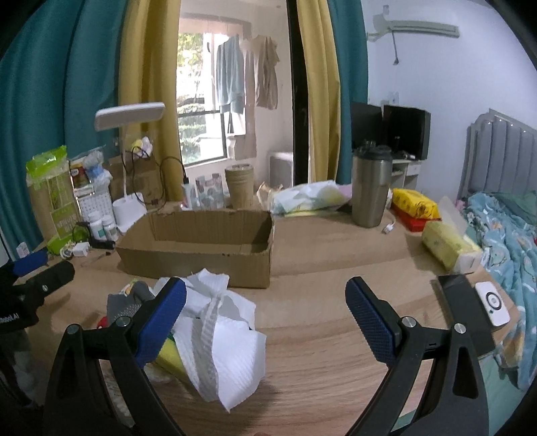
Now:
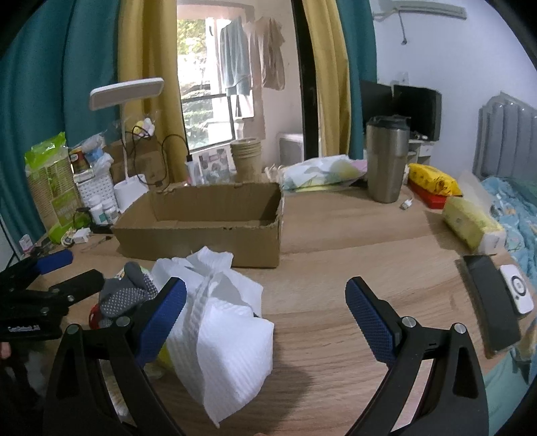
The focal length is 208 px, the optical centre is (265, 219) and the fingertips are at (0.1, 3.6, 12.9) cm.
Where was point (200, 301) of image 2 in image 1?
[210, 317]
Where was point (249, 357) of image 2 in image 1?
[248, 362]
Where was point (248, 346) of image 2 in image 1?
[246, 353]
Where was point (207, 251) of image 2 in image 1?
[207, 272]
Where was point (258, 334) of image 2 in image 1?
[254, 344]
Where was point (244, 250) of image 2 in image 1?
[239, 273]
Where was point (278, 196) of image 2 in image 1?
[269, 223]
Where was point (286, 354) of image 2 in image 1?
[277, 361]
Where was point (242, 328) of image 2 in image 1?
[241, 338]
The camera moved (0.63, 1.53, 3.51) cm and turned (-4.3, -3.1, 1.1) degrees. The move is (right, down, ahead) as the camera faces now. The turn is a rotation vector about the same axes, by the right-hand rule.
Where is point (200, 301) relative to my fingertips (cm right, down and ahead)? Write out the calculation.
In image 1: (210, 317)
Lens distortion: significant, but it mostly cancels in the depth
With the camera's turn undone = (210, 317) rotated by (4.3, 3.1, -1.1) degrees = (225, 298)
Parallax in x = 225 - 200 = 25 px
Pixels from centre = 225 - 265 = -40 px
Depth = (focal length · move right - pixels from centre · move ahead) / parallax = (208 · 0.63 - (-40) · 3.51) / 25 = (131.04 - (-140.4)) / 25 = 271.44 / 25 = 10.9 cm
Right of the camera ≈ -3.7 cm
Down from the camera ≈ 4.7 cm
Offset = (right, down, depth) - fingertips = (-3.7, 4.7, 10.9) - (0.1, 3.6, 12.9) = (-3.8, 1.1, -2.0) cm
Between the fingers? maybe
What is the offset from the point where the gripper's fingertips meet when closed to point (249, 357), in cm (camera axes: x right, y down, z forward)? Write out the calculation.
In image 1: (248, 362)
Lens distortion: too large to triangulate
Depth by eye ≈ 11.1 cm
Right of the camera ≈ -1.0 cm
Down from the camera ≈ 8.8 cm
Offset = (right, down, depth) - fingertips = (-1.0, 8.8, 11.1) - (0.1, 3.6, 12.9) = (-1.1, 5.2, -1.8) cm
Between the fingers? no
